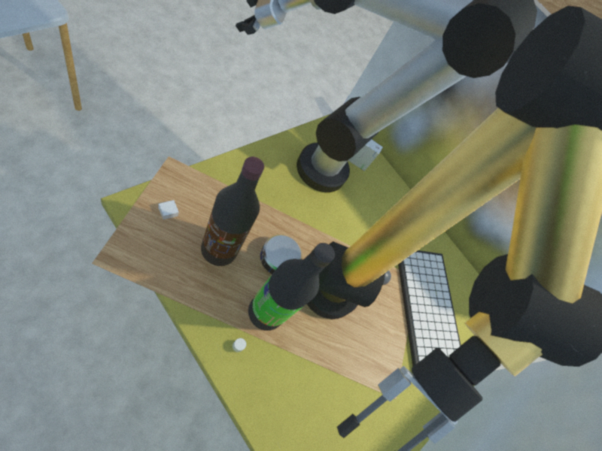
Looking through the camera, the spot at pixel x=202, y=85 is about 2.023 m away.
Relative to the camera, the spot at pixel x=239, y=340 sits at a depth of 0.731 m.
The picture puts the can at x=278, y=252 at a depth of 0.821 m.
The 3D distance between the bottle at x=232, y=216 and the cap at x=239, y=345 comes to 0.252 m.
Looking through the camera, the bottle at x=232, y=216 is about 0.636 m away.
In this photo, of the spot at pixel x=107, y=100 and the cap at x=239, y=345, the one closer to the camera is the cap at x=239, y=345.
Measured point to point, the spot at pixel x=599, y=227 and the spot at pixel x=202, y=85 are 1.802 m apart.
